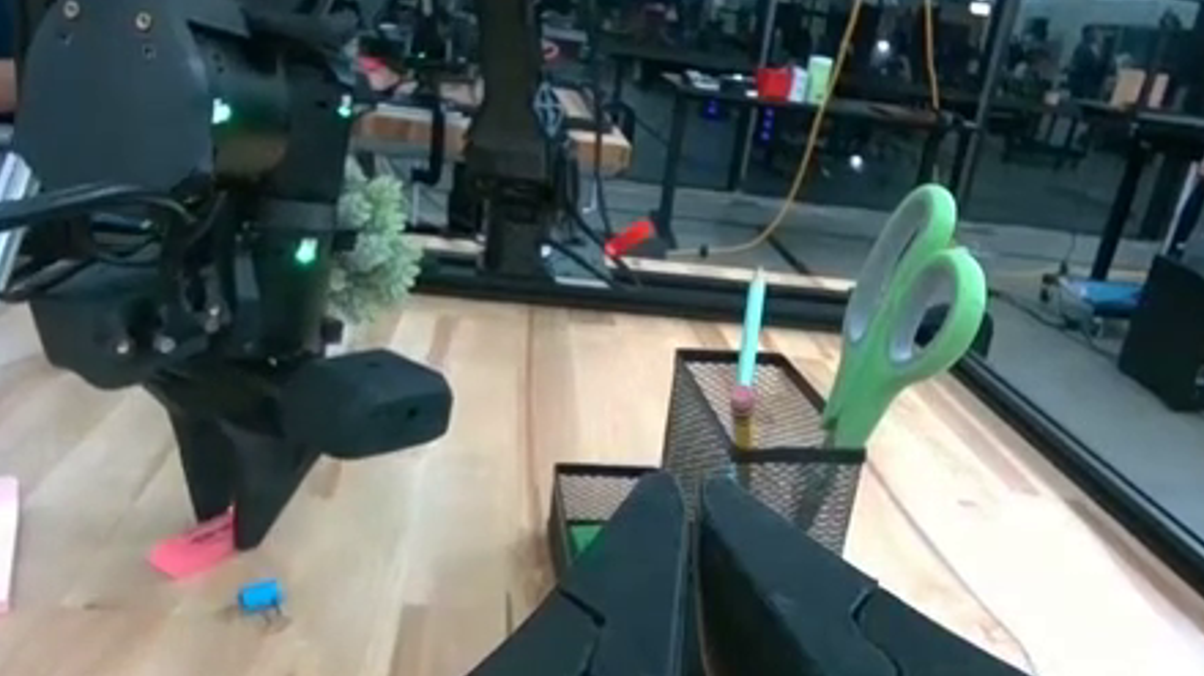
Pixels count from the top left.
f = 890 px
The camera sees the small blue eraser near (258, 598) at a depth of 35.3 cm.
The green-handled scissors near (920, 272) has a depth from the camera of 30.0 cm.
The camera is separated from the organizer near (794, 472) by 32.7 cm.
